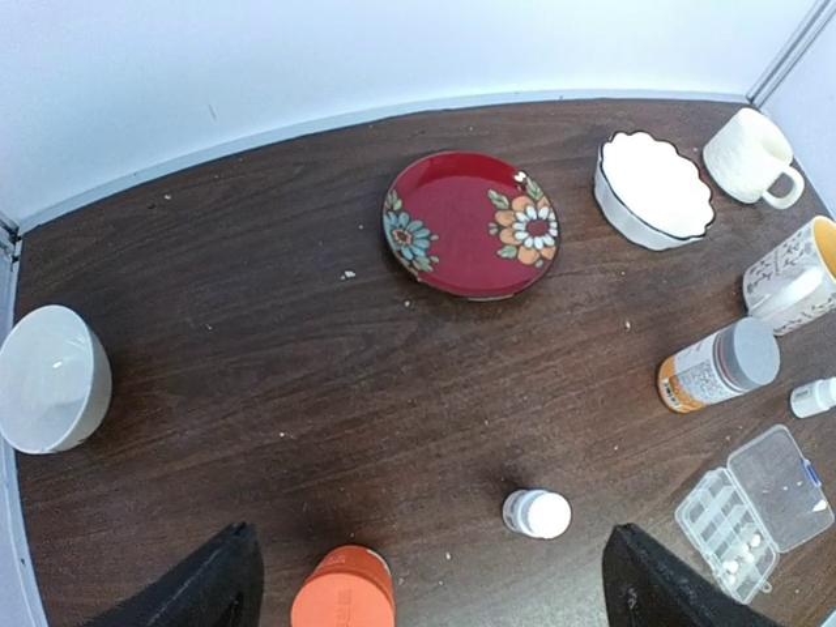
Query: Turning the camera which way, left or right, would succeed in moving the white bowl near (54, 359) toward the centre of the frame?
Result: left
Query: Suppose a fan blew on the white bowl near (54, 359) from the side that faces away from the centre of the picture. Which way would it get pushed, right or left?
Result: right
